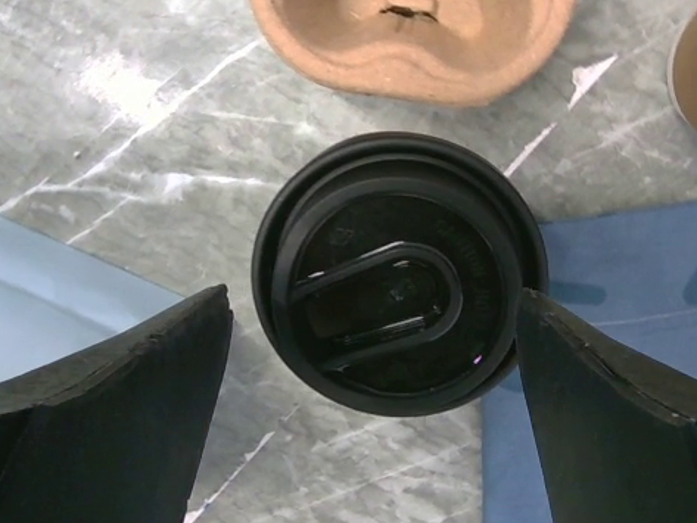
Judging by eye, point (454, 419) is 288 millimetres from the camera.
Judging by eye, point (666, 314) is 249 millimetres from the camera.
Judging by eye, the takeout coffee at (394, 271) is 164 millimetres from the camera.
Judging by eye, point (215, 58) is 251 millimetres from the camera.
